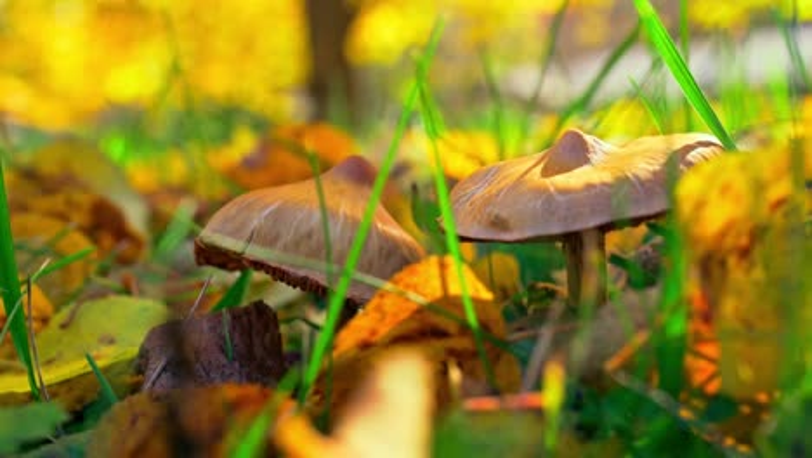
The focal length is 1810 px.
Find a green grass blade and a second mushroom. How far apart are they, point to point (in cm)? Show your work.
Green grass blade: at (360, 238), depth ≈ 30.9 cm
Second mushroom: at (576, 196), depth ≈ 31.3 cm
Offset in the image plane ≈ 3.8 cm
Depth offset = 31.3 - 30.9 = 0.4 cm
Straight-line distance = sqrt(offset in the image plane^2 + depth offset^2) = sqrt(3.8^2 + 0.4^2) = 3.8 cm
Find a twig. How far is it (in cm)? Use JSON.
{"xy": [33, 344], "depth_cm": 34.8}
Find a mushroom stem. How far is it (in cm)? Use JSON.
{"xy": [585, 268], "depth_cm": 33.5}
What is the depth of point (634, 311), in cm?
30.7
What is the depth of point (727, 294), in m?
0.296
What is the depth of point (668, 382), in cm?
29.5
